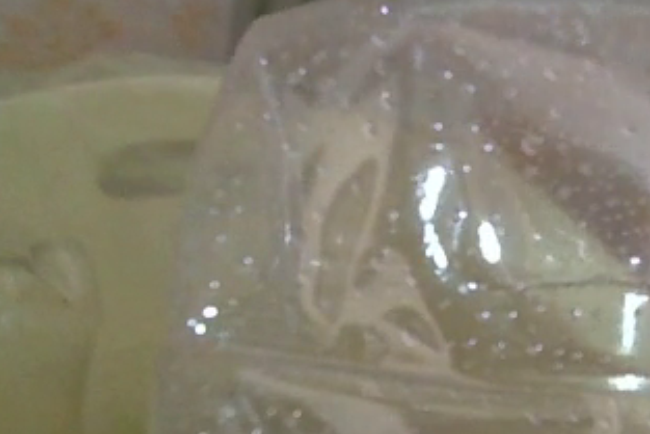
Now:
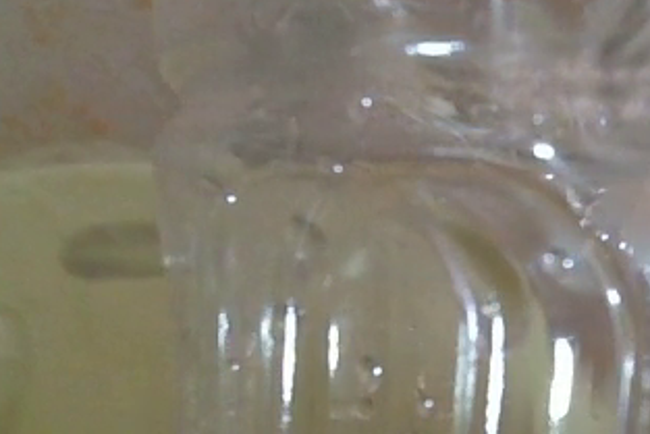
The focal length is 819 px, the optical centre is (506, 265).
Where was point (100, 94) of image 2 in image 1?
out of view
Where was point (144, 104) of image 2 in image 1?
[153, 2]
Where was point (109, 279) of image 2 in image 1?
[144, 198]
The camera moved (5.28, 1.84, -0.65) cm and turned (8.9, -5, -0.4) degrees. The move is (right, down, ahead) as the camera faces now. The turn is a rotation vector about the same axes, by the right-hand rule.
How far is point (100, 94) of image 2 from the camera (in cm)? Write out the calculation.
Same point in image 1: out of view, so can't triangulate
Depth by eye ≈ 37.6 cm
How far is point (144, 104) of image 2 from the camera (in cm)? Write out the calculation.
Same point in image 1: (153, 2)
Lens distortion: small
With the camera's turn undone = (153, 2) rotated by (-8.9, 5, 0.4) degrees = (247, 141)
Shift in x = 247 − 144 = 103 px
Pixels from centre = 247 − 506 = -259 px
Depth = (focal length × move right − pixels from centre × move ahead) ÷ shift = (819 × 5.28 − (-259) × (-0.65)) ÷ 103 = (4324.32 − 168.35) ÷ 103 = 4155.97 ÷ 103 = 40.3 cm
